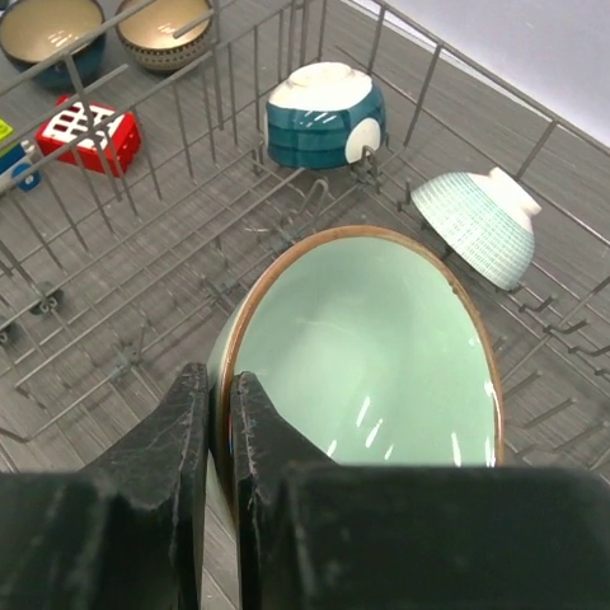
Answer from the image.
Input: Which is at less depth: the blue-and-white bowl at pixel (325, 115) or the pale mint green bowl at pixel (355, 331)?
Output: The pale mint green bowl
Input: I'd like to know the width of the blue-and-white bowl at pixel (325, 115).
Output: 0.105 meters
